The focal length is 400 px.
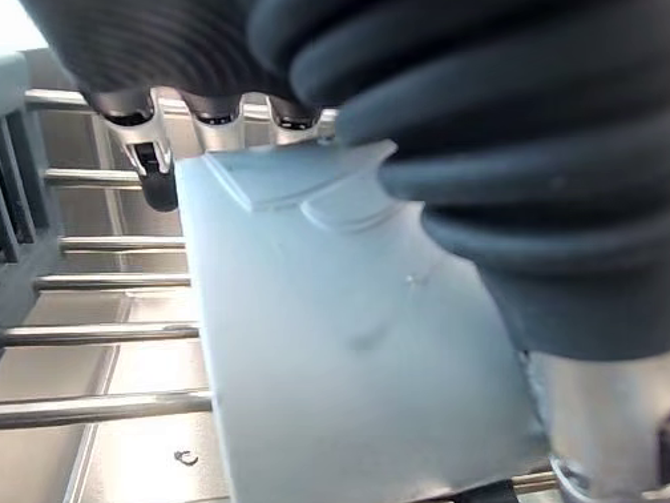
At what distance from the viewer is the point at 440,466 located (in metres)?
0.084

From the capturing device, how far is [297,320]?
0.087m

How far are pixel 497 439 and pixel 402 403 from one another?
0.024 metres

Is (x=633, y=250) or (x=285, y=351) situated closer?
(x=633, y=250)

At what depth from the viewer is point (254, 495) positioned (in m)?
0.076

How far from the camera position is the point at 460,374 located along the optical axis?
0.087m

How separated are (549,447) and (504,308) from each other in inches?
1.46

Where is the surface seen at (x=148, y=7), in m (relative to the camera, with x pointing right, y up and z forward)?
(-0.031, 0.040, 0.066)

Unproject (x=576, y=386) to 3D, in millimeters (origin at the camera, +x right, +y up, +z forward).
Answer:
(43, -24, 74)

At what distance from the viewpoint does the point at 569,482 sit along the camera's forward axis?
0.086 m

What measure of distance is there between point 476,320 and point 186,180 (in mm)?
84

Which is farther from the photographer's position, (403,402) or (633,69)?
(403,402)

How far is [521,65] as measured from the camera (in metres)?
0.048

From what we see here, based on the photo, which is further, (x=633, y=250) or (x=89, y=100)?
(x=89, y=100)

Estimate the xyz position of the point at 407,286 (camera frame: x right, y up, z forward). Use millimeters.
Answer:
(17, -8, 94)

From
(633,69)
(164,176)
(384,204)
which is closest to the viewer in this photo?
(633,69)

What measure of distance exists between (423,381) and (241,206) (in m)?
0.059

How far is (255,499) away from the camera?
76mm

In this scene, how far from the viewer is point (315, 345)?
0.084 metres

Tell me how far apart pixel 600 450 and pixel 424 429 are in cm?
3.2

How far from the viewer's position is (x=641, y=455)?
0.076 m

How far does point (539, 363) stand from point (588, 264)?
27 millimetres

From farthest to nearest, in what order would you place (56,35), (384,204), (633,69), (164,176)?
(164,176)
(384,204)
(56,35)
(633,69)
